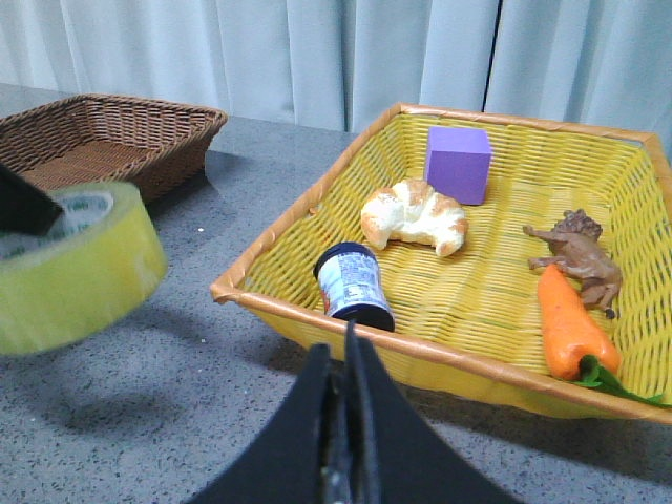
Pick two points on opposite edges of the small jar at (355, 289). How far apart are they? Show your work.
True span: about 4.1 cm
Endpoints: (324, 299), (380, 282)
Apparent span = sqrt((380 - 324)^2 + (299 - 282)^2) = 59 px
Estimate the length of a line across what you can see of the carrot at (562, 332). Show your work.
True span: about 3.4 cm
Endpoints: (544, 345), (588, 314)
Apparent span = sqrt((588 - 544)^2 + (345 - 314)^2) = 54 px
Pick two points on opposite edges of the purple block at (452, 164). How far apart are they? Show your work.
True span: about 6.1 cm
Endpoints: (426, 162), (488, 168)
Apparent span = sqrt((488 - 426)^2 + (168 - 162)^2) = 62 px
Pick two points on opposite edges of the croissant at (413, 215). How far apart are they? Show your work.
True span: about 9.5 cm
Endpoints: (361, 209), (468, 222)
Apparent span = sqrt((468 - 361)^2 + (222 - 209)^2) = 108 px
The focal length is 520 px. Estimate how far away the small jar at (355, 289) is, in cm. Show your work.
Depth = focal length * true span / apparent span = 520 * 4.1 / 59 = 36.1 cm
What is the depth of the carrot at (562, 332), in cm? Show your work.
Depth = focal length * true span / apparent span = 520 * 3.4 / 54 = 32.7 cm
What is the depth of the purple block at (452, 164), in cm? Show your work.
Depth = focal length * true span / apparent span = 520 * 6.1 / 62 = 51.2 cm
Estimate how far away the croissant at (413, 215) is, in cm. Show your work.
Depth = focal length * true span / apparent span = 520 * 9.5 / 108 = 45.7 cm
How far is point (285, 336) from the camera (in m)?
0.355
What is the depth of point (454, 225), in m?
0.457
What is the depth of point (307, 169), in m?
0.655
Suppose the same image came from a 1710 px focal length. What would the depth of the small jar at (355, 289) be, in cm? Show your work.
Depth = focal length * true span / apparent span = 1710 * 4.1 / 59 = 118.8 cm
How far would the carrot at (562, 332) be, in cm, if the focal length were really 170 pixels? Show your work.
Depth = focal length * true span / apparent span = 170 * 3.4 / 54 = 10.7 cm
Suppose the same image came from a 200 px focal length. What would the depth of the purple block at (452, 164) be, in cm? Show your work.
Depth = focal length * true span / apparent span = 200 * 6.1 / 62 = 19.7 cm
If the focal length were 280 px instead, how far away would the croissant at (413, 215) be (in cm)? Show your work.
Depth = focal length * true span / apparent span = 280 * 9.5 / 108 = 24.6 cm
